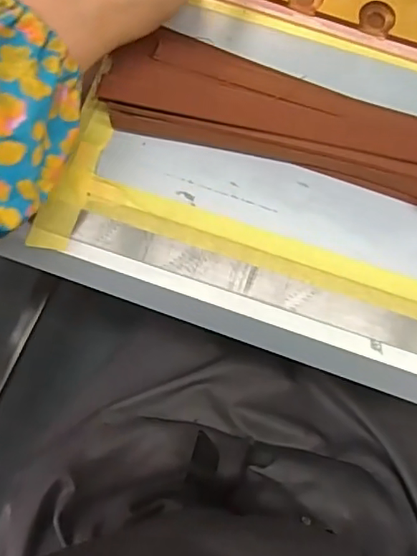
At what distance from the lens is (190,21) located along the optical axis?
0.385 meters

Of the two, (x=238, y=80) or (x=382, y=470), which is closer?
(x=238, y=80)

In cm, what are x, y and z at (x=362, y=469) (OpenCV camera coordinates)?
(15.2, 18.9, 56.4)

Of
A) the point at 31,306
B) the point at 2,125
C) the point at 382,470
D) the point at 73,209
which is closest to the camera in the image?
the point at 2,125

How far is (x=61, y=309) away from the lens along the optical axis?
1.217 metres

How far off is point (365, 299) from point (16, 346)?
731 mm

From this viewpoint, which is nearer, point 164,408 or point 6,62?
point 6,62

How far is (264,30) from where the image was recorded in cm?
38.0

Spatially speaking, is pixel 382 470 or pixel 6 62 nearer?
pixel 6 62

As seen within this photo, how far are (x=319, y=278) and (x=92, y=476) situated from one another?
288 millimetres

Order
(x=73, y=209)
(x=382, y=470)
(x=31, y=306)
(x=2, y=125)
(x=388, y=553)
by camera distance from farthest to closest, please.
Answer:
1. (x=31, y=306)
2. (x=382, y=470)
3. (x=388, y=553)
4. (x=73, y=209)
5. (x=2, y=125)

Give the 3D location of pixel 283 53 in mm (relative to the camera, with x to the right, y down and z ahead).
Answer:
(50, -150, 376)

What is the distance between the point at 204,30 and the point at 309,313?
8.01 inches

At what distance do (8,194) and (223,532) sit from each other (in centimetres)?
24.5

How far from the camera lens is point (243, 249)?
1.143 ft

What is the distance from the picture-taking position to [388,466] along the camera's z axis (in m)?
0.545

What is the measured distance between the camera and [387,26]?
37.3 centimetres

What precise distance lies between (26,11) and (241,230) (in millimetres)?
166

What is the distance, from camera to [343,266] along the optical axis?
34.2 cm

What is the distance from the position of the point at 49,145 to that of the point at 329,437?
42.0cm

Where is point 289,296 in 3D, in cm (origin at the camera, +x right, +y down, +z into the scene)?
(4.9, 1.1, 34.2)

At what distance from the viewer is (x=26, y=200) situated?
0.307 metres

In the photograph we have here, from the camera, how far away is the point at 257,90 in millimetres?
355
